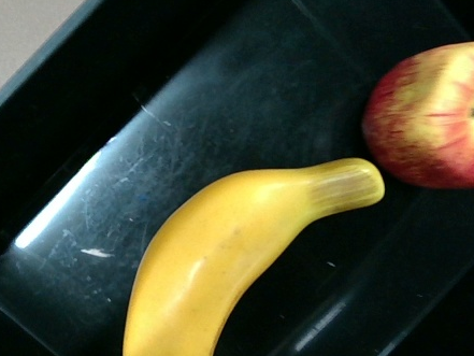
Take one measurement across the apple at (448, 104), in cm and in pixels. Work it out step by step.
Physical span ≈ 6.5 cm
Edge pixels: (448, 45), (448, 188)
Apparent span = 188 − 45 = 143 px
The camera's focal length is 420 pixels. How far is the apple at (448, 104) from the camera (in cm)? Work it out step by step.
Depth = focal length × physical span ÷ apparent span = 420 × 6.5 ÷ 143 = 19.1 cm
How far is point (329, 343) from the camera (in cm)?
25.3
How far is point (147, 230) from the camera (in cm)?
23.5
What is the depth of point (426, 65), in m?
0.191
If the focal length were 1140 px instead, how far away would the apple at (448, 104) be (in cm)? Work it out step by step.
Depth = focal length × physical span ÷ apparent span = 1140 × 6.5 ÷ 143 = 51.8 cm
